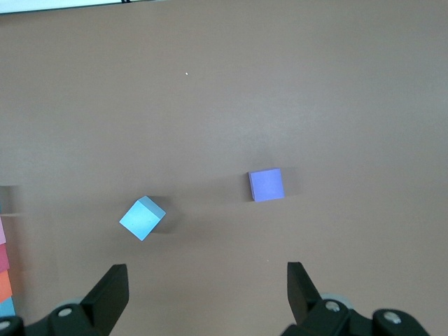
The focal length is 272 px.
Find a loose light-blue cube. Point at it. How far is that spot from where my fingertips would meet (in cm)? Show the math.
Where the fingertips would meet: at (207, 267), depth ≈ 16.4 cm
Loose light-blue cube: at (141, 218), depth ≈ 54.4 cm
Ahead = object depth - fingertip depth = 54.4 - 16.4 = 38.0 cm
Right of the fingertips ≈ -15.8 cm
Down from the fingertips ≈ 3.9 cm
Total distance = sqrt(ahead^2 + right^2 + down^2) = sqrt(38.0^2 + (-15.8)^2 + 3.9^2) = 41.3 cm
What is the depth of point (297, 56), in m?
0.589
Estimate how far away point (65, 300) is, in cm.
61.4
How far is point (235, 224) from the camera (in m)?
0.608
